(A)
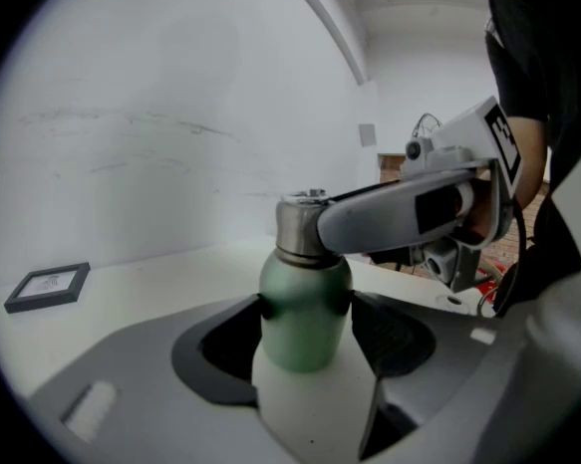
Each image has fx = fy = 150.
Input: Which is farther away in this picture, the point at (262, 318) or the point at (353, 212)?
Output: The point at (262, 318).
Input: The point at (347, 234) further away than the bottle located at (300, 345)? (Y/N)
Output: N.
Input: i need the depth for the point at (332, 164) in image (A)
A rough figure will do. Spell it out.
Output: Seventy-nine centimetres.
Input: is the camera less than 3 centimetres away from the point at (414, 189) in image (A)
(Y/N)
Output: N.
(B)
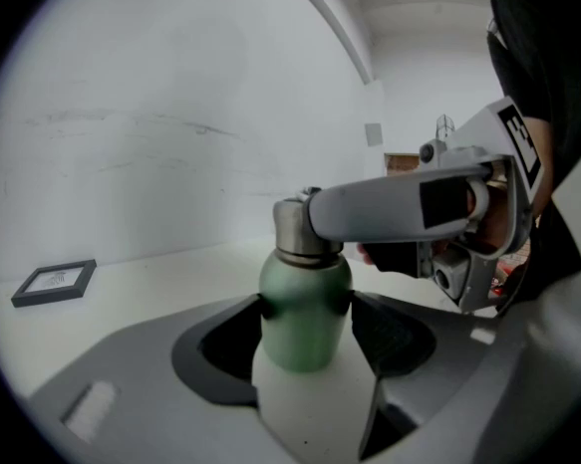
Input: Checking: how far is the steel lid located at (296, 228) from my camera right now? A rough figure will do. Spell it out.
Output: Nine centimetres.
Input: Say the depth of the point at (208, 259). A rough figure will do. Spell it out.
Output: Thirty centimetres.
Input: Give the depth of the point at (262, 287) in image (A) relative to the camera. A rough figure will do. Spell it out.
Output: Eleven centimetres.
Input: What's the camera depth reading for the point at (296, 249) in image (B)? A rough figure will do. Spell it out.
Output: Ten centimetres.
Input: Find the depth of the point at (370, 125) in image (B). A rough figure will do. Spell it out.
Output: One hundred seven centimetres.
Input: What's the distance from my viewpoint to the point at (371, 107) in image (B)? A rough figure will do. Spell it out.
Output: One hundred three centimetres.
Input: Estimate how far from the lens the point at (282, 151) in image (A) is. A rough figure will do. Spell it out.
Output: Forty-nine centimetres.
